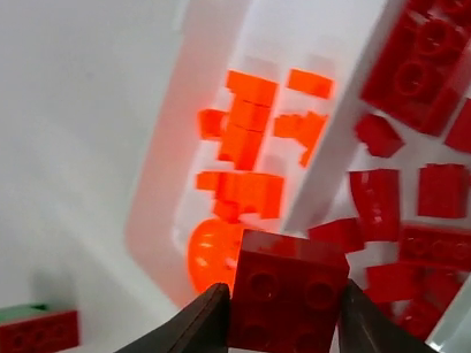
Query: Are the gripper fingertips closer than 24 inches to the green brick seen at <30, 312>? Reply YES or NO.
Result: YES
